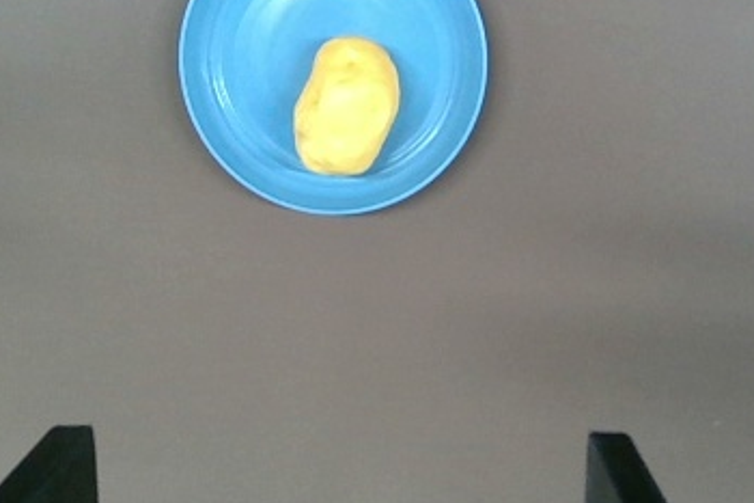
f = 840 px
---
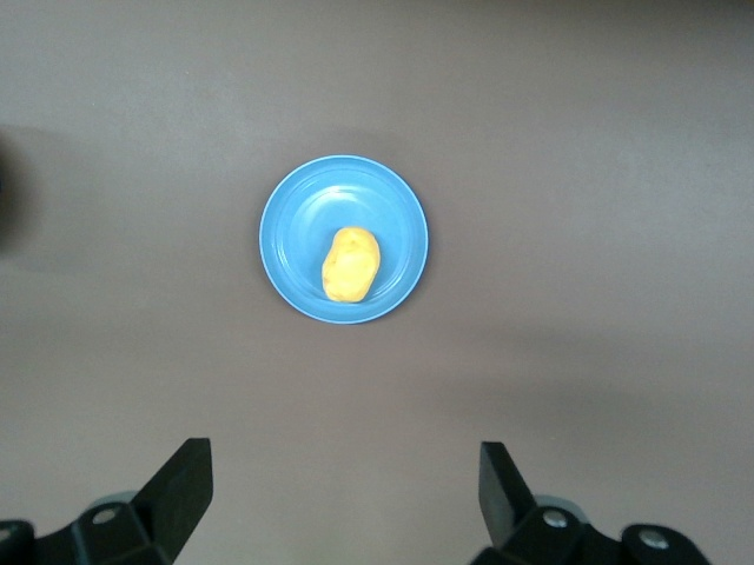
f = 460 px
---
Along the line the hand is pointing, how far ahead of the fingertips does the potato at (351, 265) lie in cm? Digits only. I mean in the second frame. 35.5
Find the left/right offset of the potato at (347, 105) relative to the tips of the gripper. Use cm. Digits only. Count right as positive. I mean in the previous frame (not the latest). -2.0
